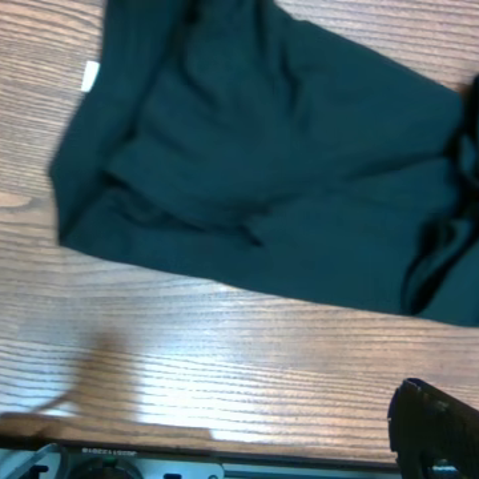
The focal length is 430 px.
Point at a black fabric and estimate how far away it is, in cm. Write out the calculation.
Position in the image: (274, 166)
Edges: (292, 296), (346, 40)
Apparent size = √((346 - 292)² + (296 - 40)²) = 262 px
Real size ≈ 23.0 cm
Distance from the camera = focal length · real size / apparent size = 430 · 23.0 / 262 = 37.7 cm
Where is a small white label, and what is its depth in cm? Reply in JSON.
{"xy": [91, 71], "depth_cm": 35.4}
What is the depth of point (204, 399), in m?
0.40
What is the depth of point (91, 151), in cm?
35.6
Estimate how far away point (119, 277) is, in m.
0.37
